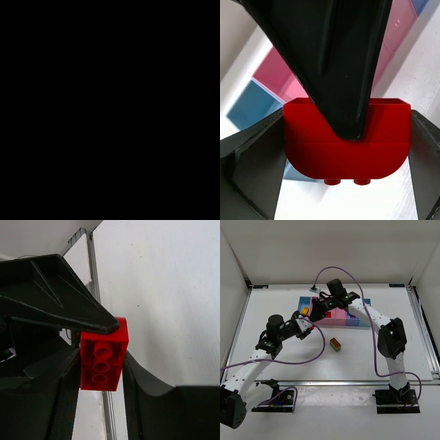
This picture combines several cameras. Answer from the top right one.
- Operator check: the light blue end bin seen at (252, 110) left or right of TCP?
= left
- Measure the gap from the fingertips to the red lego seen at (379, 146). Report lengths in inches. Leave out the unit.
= 1
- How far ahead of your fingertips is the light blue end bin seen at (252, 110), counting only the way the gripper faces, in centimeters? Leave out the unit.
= 17
